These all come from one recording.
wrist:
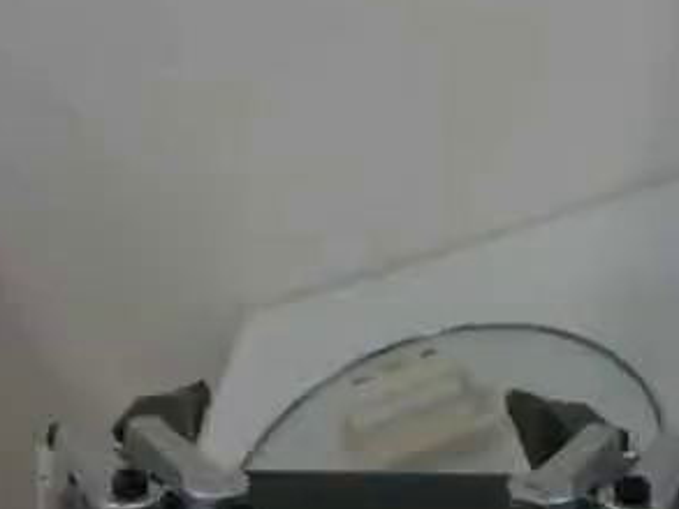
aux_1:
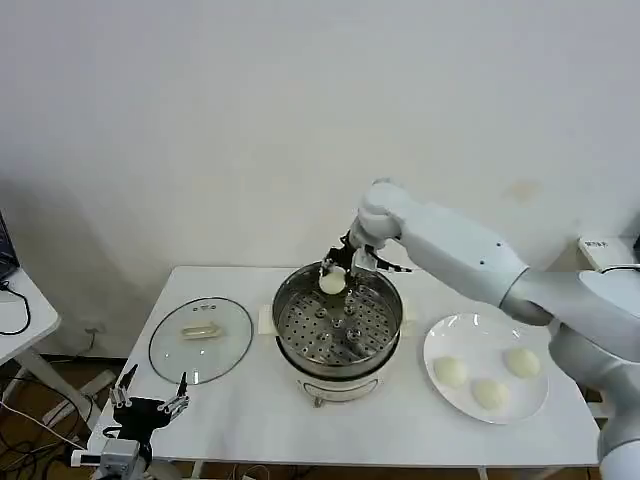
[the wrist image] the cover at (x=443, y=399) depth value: 49.2cm.
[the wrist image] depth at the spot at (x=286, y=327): 74.0cm.
